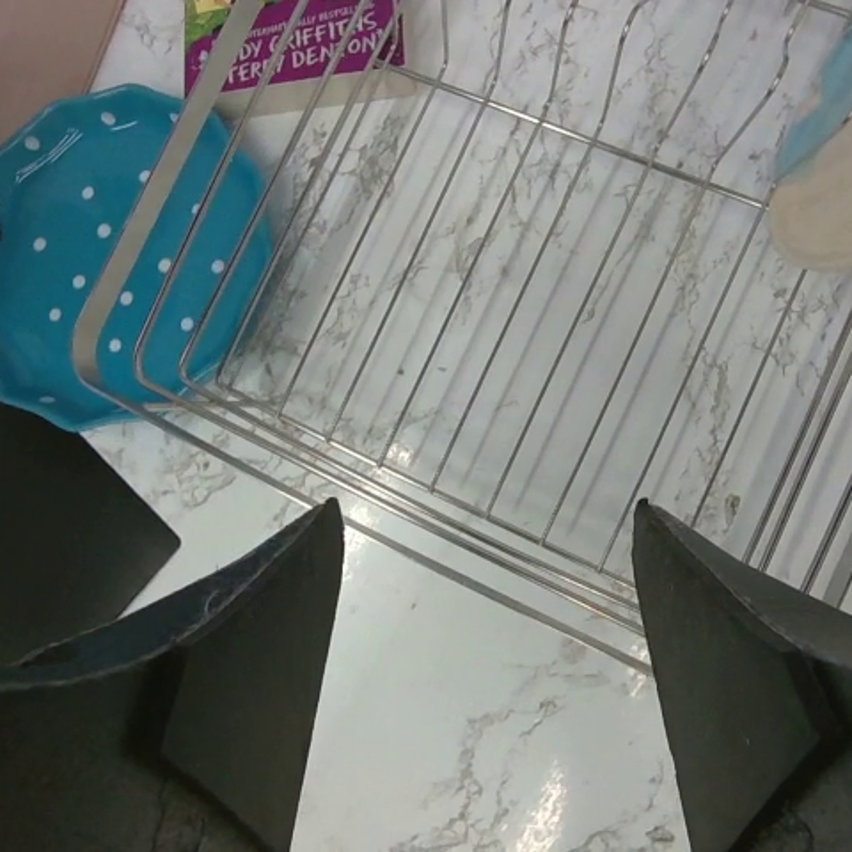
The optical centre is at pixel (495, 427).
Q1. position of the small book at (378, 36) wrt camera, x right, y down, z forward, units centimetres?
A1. -6.3, -21.2, 37.3

